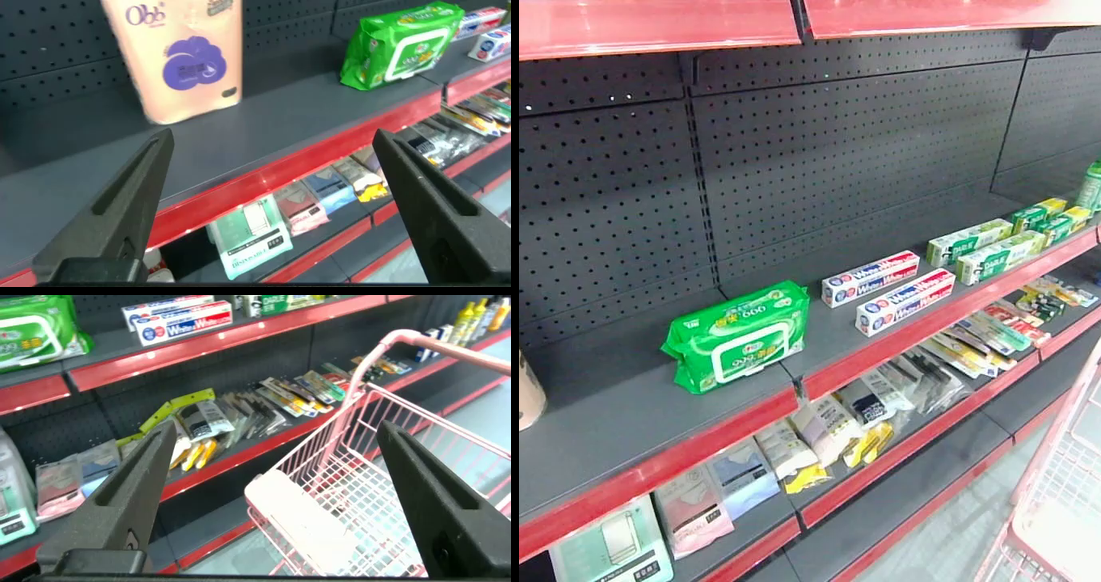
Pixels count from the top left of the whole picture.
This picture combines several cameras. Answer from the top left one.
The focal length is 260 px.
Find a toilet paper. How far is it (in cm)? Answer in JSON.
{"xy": [188, 55], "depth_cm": 34.6}
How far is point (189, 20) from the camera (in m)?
0.320
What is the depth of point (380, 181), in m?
0.790
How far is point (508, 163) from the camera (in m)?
1.324
